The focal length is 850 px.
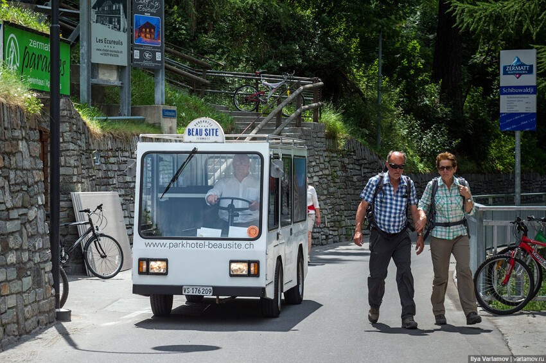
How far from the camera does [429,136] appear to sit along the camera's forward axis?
34344 millimetres

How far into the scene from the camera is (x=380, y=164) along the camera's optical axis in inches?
1153

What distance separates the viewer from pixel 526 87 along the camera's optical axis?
1362 cm

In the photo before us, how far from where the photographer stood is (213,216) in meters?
10.4

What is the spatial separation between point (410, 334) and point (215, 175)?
3.06 meters

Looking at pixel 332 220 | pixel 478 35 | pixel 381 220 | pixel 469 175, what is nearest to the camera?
pixel 381 220

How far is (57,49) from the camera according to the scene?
33.7 ft

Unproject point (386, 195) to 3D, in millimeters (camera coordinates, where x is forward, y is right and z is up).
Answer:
(9766, 1303, -162)

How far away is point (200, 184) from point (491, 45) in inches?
405

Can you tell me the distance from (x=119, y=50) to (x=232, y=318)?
32.0ft

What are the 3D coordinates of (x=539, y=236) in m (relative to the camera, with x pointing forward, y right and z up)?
(11.81, 3.70, -0.77)

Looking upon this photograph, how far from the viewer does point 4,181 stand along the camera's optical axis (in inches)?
343

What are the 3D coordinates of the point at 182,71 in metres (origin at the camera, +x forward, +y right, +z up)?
(24.64, -2.64, 3.19)

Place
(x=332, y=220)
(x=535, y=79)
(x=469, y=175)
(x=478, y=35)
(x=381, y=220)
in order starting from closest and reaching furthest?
(x=381, y=220) → (x=535, y=79) → (x=478, y=35) → (x=332, y=220) → (x=469, y=175)

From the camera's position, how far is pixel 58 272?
10164 mm

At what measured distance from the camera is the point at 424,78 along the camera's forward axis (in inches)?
1465

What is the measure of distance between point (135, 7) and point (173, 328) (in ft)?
37.5

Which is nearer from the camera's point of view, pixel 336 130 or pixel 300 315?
pixel 300 315

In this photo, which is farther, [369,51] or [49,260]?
[369,51]

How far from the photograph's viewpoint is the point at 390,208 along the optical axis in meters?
9.77

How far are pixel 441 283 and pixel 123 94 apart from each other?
1142 centimetres

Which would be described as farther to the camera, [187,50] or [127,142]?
[187,50]

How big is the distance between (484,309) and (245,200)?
3280 millimetres
